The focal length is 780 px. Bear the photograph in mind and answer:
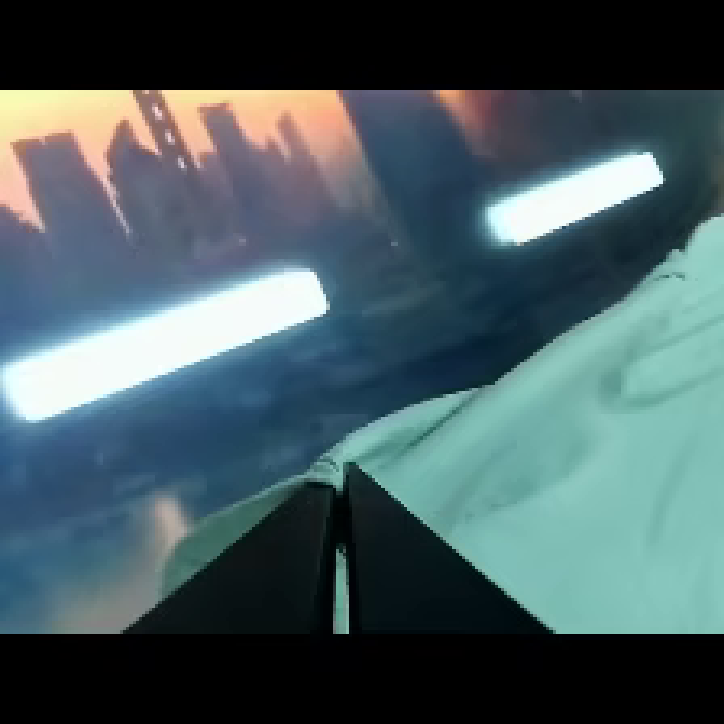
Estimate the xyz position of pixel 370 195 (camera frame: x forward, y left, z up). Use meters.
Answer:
(0.545, -0.023, 0.126)

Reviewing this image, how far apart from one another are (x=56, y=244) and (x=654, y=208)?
1.666 ft

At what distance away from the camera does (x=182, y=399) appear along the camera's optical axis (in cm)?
45.1

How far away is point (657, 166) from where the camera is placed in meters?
0.70

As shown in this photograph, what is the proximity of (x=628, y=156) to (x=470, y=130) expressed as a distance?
6.77 inches

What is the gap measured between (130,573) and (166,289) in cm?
16.4

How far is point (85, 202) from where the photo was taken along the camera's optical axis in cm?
45.1

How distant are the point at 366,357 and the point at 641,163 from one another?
353mm

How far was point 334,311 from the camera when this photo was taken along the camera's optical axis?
51.0 centimetres

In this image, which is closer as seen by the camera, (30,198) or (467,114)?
(30,198)

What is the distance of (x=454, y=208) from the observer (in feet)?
1.89

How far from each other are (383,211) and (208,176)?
0.418 feet

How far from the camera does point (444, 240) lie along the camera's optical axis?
0.57 metres

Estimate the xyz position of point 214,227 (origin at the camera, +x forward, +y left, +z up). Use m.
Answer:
(0.484, 0.076, 0.092)

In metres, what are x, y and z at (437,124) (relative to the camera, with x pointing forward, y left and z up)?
(0.589, -0.076, 0.190)

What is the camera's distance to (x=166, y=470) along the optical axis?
43.5 cm

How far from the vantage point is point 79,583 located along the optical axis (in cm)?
40.4

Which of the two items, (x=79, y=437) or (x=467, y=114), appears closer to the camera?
(x=79, y=437)

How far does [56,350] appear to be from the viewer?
42.4 cm

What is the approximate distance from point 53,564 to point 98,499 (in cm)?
4.0
